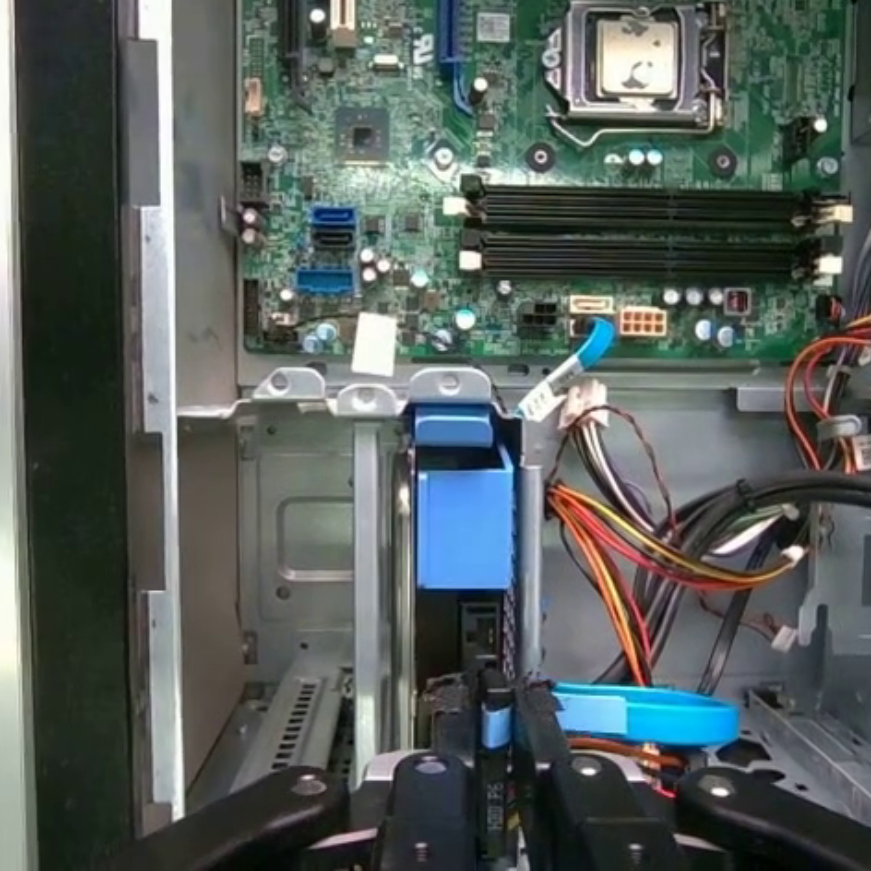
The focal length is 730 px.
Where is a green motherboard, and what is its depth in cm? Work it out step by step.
Position in the image: (486, 165)
Opposite edges: (240, 173), (840, 173)
Span in the image = 840 - 240 = 600 px
Actual span: about 24.9 cm
Distance from the camera = focal length * actual span / span in the image = 730 * 24.9 / 600 = 30.3 cm
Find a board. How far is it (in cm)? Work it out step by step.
Position in the image: (392, 174)
Opposite edges: (244, 173), (838, 173)
Span in the image = 838 - 244 = 594 px
Actual span: about 24.6 cm
Distance from the camera = focal length * actual span / span in the image = 730 * 24.6 / 594 = 30.2 cm
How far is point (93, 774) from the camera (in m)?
0.144
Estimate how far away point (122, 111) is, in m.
0.141
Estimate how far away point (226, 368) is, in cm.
28.8
